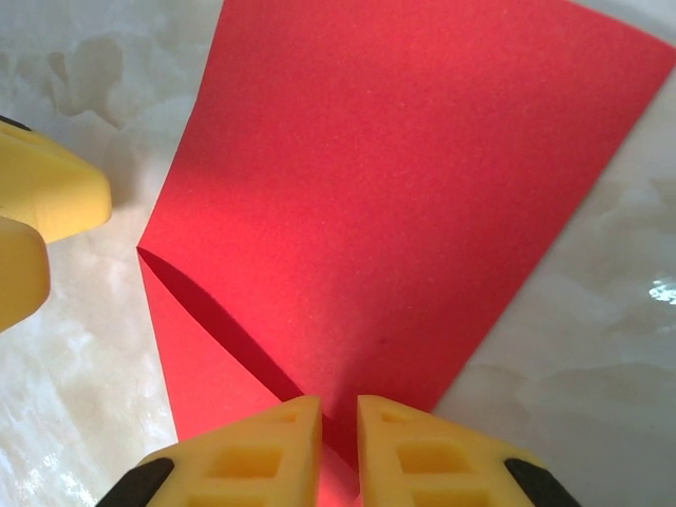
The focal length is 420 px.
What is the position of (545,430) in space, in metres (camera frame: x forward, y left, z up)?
(0.083, -0.042, -0.035)

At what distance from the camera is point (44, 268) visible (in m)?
0.09

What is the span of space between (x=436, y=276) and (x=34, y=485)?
189 millimetres

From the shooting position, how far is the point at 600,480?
7.9 centimetres

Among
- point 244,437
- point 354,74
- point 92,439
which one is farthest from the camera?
point 92,439

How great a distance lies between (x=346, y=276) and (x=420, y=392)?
3.1 centimetres

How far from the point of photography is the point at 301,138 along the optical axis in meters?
0.10

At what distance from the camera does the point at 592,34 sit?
0.07 metres

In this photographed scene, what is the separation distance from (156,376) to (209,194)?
62 mm

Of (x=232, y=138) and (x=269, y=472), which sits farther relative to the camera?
(x=232, y=138)

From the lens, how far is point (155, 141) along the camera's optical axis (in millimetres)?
124

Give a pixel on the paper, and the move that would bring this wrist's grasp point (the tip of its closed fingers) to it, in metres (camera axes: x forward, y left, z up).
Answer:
(391,180), offset (0.000, -0.011, 0.053)

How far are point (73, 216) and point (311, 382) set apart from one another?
0.08 m

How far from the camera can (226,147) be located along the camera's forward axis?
0.370 ft

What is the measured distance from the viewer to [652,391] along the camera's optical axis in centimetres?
7.5

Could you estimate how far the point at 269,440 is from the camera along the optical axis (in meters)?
0.07

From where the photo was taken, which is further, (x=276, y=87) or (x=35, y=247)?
(x=276, y=87)

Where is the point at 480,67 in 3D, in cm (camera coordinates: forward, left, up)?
(8.3, -2.8, 3.8)
